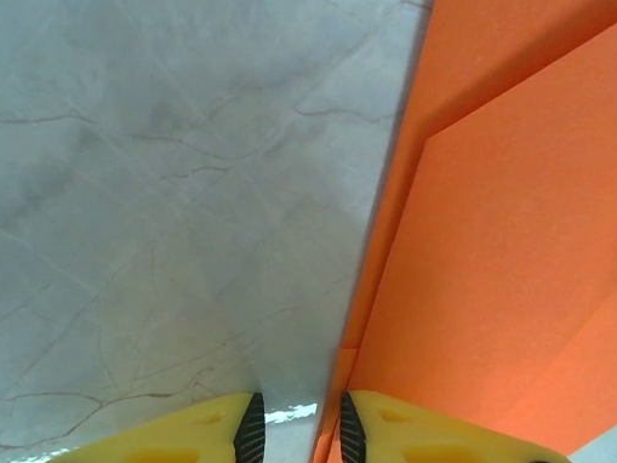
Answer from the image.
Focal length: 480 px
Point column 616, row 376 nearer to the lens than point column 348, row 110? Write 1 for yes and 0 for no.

0

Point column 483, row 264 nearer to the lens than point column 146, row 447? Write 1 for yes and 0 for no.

0

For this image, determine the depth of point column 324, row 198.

about 77 mm

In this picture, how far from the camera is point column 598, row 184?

about 89 mm

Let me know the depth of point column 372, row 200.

about 80 mm

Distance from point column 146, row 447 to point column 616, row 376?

about 105 mm

